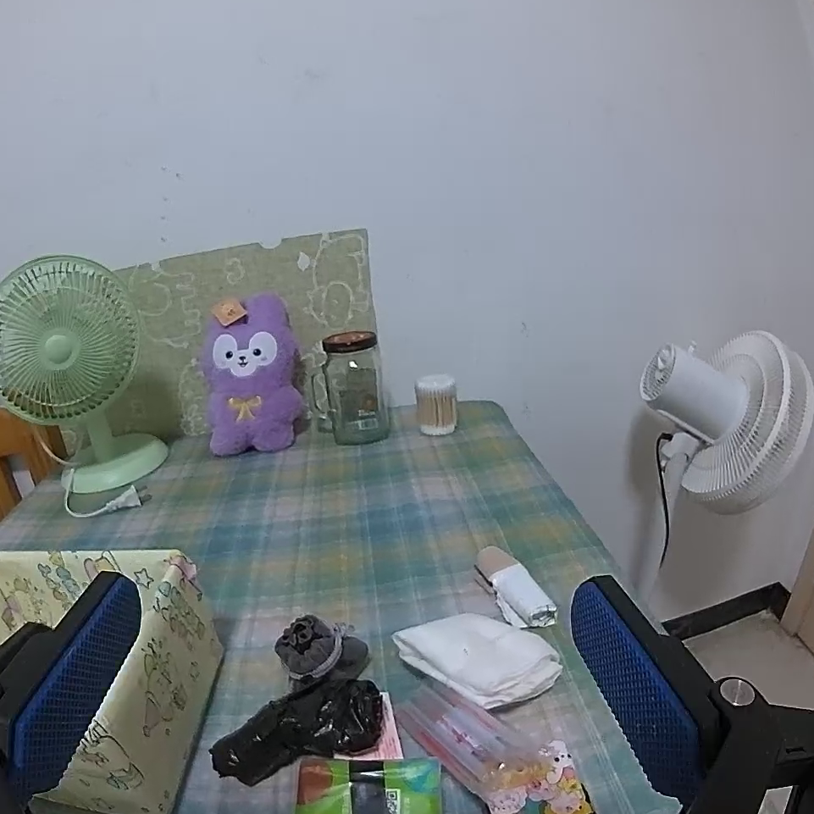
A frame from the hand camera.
**After a quarter turn clockwise of the image, which of the cartoon tissue pack at (545, 813) or the white roll lies closer to the right edge?
Options: the white roll | the cartoon tissue pack**
the white roll

**Would the purple plush rabbit have to move leftward in the picture to reach its centre?
Options: yes | no**
no

**To tow the purple plush rabbit closer to the centre of the photo, which side of it should the rope be tied to, left or right?
Options: right | left**
right

**When swapping the cartoon tissue pack at (545, 813) and the green desk fan at (58, 373), which object travels toward the left of the frame: the green desk fan at (58, 373) or the cartoon tissue pack at (545, 813)?
Options: the green desk fan | the cartoon tissue pack**
the cartoon tissue pack

**Imagine walking toward the camera from a point far beyond both objects along its line of sight. Which would you reach first, the green desk fan at (58, 373) or the rolled grey sock at (312, 648)?
Options: the green desk fan | the rolled grey sock**
the green desk fan

**In image pixels, stepping by dx = x of the rolled grey sock at (312, 648) minus x of the white roll moves you which way, left or right?
Options: left | right**
left

